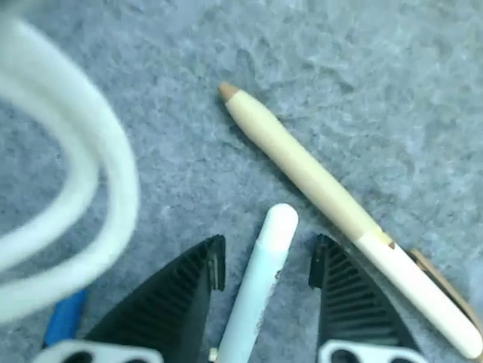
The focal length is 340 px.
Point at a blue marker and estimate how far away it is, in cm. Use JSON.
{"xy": [63, 325], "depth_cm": 12.7}
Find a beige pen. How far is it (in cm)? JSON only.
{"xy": [456, 321], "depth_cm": 12.1}
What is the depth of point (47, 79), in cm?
11.2
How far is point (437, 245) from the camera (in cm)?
12.4
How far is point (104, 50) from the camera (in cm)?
11.6
